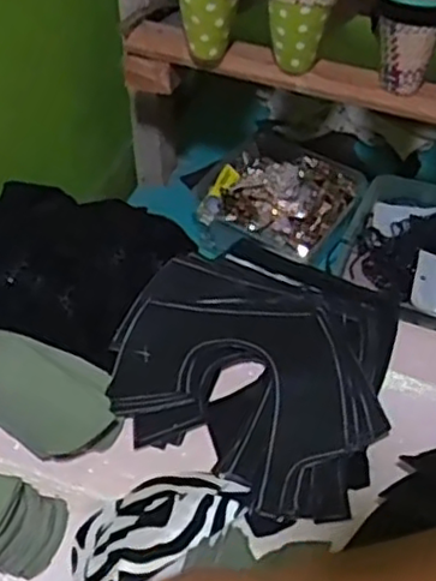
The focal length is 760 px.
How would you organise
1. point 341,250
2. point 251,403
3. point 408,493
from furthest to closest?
point 341,250, point 251,403, point 408,493

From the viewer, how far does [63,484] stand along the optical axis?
56.9cm

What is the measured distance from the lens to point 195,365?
2.033 ft

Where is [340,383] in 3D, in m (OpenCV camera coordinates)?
(0.096, 0.074, 0.591)

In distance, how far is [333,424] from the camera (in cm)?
57.4

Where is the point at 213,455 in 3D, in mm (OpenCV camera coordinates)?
(-4, 129, 584)

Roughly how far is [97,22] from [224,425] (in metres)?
0.526

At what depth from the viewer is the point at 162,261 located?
662 mm

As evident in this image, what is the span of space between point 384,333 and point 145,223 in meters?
0.228

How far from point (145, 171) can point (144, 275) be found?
1.170 ft

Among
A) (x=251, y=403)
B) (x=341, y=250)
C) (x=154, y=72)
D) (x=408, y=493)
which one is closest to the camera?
(x=408, y=493)

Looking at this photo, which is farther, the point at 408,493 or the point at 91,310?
the point at 91,310

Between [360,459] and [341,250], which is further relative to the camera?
[341,250]

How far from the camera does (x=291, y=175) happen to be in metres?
0.884

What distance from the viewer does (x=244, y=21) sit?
808 mm

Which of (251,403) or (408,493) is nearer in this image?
(408,493)

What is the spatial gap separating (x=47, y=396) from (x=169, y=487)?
117mm

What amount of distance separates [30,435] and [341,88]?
41.7cm

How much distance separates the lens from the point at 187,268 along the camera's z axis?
2.167ft

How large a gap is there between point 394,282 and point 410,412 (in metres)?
0.237

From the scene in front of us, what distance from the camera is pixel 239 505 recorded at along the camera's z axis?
0.551 metres

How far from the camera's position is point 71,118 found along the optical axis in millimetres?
885

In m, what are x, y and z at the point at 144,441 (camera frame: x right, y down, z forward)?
(-0.057, 0.118, 0.586)
